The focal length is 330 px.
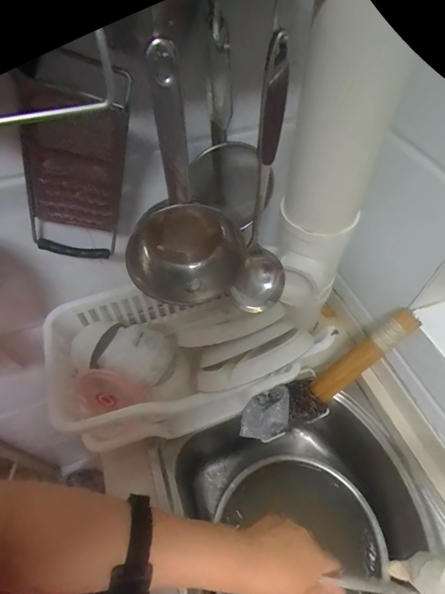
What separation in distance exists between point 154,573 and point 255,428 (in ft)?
1.01

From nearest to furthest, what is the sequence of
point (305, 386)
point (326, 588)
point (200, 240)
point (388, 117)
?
point (326, 588) < point (388, 117) < point (200, 240) < point (305, 386)

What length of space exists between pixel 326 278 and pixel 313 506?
462mm

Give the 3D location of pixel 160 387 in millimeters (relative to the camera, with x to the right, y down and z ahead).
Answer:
(-102, 149, 550)

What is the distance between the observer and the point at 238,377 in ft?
1.52

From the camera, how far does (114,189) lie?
0.42 meters

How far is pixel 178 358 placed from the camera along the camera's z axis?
1.774 feet

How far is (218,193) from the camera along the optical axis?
0.48 metres

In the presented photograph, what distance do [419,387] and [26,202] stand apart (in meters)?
0.68

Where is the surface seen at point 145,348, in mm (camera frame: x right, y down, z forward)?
(-124, 83, 532)

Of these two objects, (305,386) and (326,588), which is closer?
(326,588)

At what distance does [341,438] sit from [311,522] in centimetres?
19.2

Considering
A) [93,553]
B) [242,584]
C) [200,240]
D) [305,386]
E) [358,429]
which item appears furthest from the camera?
[358,429]

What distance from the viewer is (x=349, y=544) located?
623 millimetres

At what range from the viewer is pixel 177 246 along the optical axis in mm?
490

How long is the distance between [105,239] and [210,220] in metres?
0.16

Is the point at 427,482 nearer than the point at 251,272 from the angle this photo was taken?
No

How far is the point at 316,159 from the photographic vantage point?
0.44 meters

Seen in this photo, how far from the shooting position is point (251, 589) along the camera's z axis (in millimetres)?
323

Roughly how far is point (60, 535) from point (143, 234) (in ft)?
1.01

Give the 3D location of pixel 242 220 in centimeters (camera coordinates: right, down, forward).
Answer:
(3.2, -12.1, 52.6)

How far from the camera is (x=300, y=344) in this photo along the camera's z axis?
0.49 m

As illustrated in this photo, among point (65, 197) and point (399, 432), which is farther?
point (399, 432)
